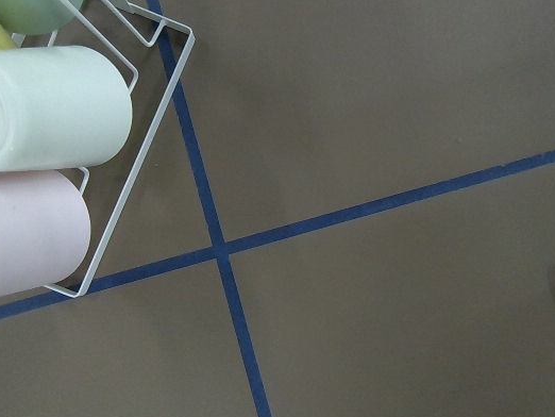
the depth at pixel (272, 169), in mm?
393

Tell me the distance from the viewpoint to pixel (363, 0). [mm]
403

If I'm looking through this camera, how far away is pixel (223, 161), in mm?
394

